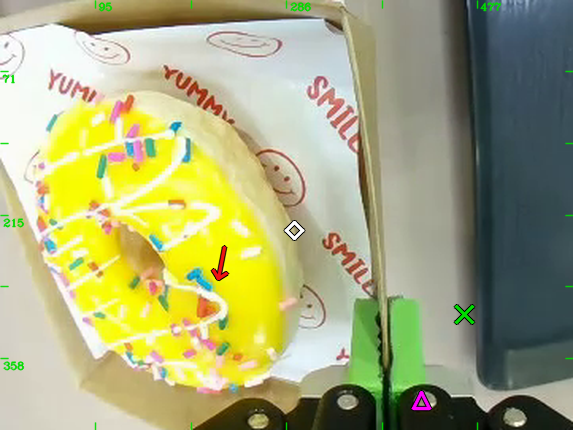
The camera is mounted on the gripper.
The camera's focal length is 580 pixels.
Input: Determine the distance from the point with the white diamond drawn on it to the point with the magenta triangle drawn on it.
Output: Somewhere around 60 millimeters.
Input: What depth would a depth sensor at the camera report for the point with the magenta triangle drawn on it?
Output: It's 101 millimeters away.
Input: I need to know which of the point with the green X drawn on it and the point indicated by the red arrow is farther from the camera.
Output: I think the point with the green X drawn on it.
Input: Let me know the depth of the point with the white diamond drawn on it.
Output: Close to 148 millimeters.
